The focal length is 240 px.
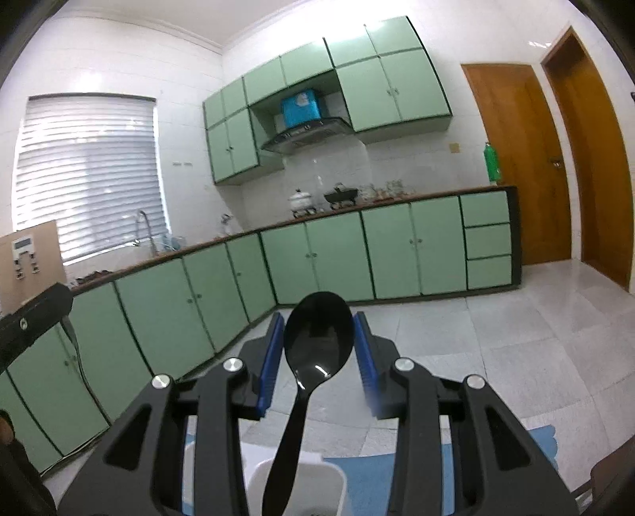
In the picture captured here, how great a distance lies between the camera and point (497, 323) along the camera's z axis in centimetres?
110.4

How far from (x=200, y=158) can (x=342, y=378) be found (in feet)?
7.554

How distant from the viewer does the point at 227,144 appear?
208.1cm

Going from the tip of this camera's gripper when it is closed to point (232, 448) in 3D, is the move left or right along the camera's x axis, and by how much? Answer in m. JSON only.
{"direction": "left", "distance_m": 0.023}

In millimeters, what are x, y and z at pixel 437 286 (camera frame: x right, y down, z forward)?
(856, 188, 1599)

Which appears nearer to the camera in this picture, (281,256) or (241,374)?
(241,374)

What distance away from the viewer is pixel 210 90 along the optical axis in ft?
7.037

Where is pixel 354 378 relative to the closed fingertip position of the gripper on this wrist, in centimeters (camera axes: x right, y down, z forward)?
(17.2, 53.7, 94.7)

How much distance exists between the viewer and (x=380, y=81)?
1.414m

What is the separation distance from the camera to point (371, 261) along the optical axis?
5.765 ft

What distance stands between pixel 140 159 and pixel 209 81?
1.452m

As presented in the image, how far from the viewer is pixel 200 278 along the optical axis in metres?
1.449

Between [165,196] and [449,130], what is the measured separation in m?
2.519

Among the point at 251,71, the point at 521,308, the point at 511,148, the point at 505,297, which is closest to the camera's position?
the point at 521,308

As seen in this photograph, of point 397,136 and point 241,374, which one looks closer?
point 241,374

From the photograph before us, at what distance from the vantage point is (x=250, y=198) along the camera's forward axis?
263.7cm

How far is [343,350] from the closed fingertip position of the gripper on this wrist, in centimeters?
2.2

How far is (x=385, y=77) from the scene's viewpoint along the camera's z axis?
138.7 centimetres

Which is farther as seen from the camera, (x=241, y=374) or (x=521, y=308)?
(x=521, y=308)

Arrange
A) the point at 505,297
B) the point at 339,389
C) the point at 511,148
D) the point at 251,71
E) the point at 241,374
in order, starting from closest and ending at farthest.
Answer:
the point at 241,374 < the point at 339,389 < the point at 505,297 < the point at 511,148 < the point at 251,71

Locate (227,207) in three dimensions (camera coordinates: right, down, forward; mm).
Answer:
(-974, -562, 2424)

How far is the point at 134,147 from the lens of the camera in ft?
4.720

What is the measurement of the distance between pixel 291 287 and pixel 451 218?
141.0cm

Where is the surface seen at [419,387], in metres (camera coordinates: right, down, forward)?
(0.031, 0.040, 0.064)

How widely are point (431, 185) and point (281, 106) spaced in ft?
5.031

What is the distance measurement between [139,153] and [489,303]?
9.605 feet

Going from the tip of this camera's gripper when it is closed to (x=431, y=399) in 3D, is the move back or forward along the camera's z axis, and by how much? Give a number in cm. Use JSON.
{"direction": "back", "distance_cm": 7.1}
